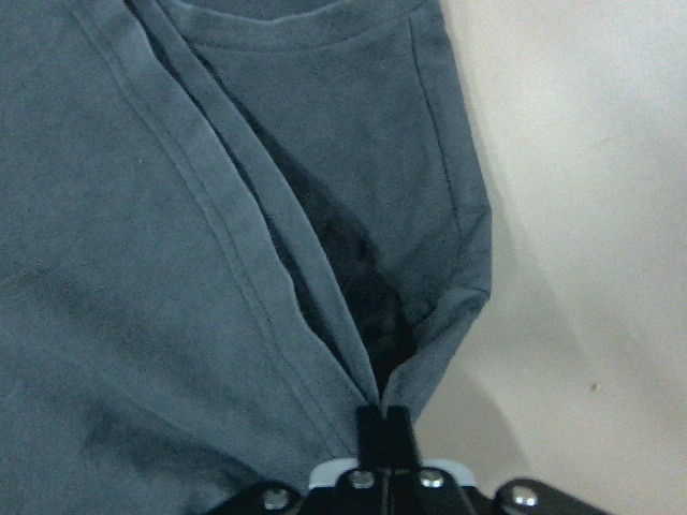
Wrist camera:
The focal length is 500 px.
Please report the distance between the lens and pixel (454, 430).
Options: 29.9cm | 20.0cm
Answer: 20.0cm
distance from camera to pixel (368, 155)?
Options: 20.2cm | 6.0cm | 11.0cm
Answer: 20.2cm
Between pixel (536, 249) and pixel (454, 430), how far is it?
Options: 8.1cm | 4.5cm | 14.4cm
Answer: 8.1cm
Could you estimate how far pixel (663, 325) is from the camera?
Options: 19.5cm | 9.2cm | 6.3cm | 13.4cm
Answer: 19.5cm
